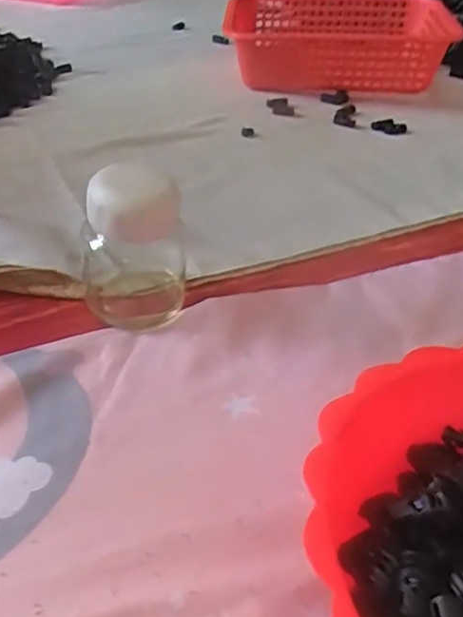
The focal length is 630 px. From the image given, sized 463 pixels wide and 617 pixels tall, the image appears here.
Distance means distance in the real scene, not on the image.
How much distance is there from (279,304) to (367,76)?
0.471m

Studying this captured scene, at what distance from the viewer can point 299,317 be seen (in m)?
0.478

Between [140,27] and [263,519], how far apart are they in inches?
35.11

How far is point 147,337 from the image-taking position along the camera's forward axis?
452 mm

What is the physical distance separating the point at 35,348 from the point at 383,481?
24.3 cm

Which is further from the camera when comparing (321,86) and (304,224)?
(321,86)

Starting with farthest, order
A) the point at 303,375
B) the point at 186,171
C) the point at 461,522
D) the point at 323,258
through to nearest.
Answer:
the point at 186,171
the point at 323,258
the point at 303,375
the point at 461,522

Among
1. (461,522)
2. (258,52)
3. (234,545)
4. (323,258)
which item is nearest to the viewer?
(461,522)

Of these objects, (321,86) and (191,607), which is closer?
(191,607)

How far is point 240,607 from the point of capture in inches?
12.16

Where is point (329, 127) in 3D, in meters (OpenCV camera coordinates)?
(0.117, -0.216, 0.760)

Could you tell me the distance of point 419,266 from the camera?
536 millimetres

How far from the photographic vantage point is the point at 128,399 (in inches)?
16.11

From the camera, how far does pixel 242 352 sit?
450 millimetres

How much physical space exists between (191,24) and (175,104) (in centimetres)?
34.0

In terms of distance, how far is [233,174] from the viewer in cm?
64.7

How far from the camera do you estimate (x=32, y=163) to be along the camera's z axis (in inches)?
24.33

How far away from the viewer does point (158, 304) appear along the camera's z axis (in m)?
0.473

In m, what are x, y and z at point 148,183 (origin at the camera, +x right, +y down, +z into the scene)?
(-0.054, -0.082, 0.408)

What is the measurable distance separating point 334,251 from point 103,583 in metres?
0.350

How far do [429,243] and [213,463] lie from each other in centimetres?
31.7

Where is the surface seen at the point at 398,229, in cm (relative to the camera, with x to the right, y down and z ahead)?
(15.4, -7.3, 59.5)

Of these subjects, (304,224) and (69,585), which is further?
(304,224)
